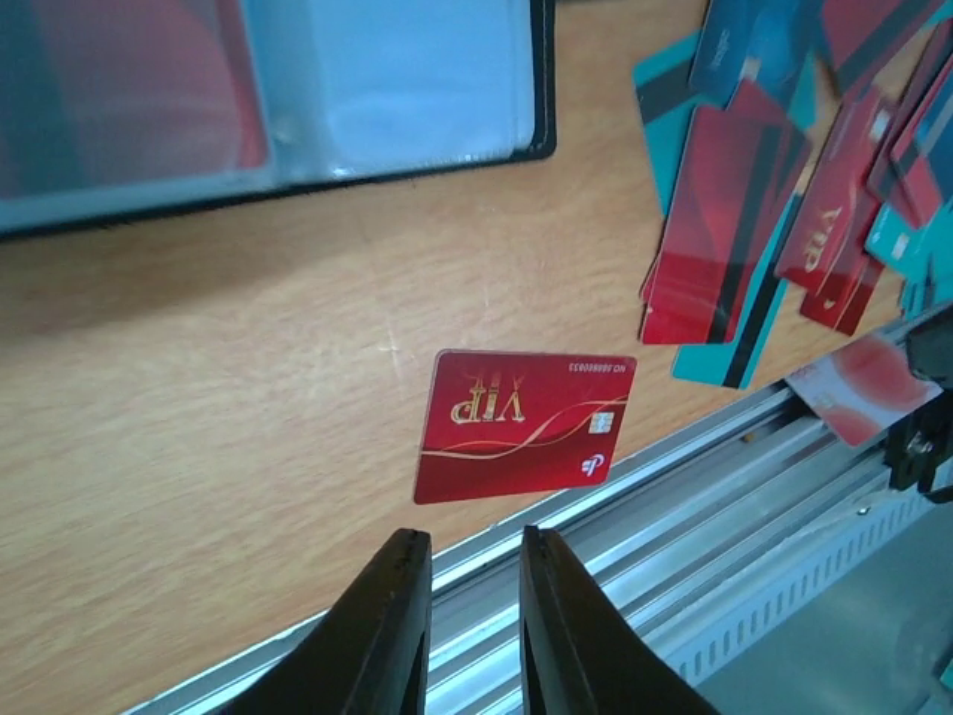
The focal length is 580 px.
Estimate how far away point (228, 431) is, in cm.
15.6
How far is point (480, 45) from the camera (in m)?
0.146
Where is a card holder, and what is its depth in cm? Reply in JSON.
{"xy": [143, 107], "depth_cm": 11.6}
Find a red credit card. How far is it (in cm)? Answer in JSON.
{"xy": [521, 423], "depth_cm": 20.4}
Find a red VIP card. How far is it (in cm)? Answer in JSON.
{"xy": [836, 197], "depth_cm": 24.8}
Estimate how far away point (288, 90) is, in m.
0.128
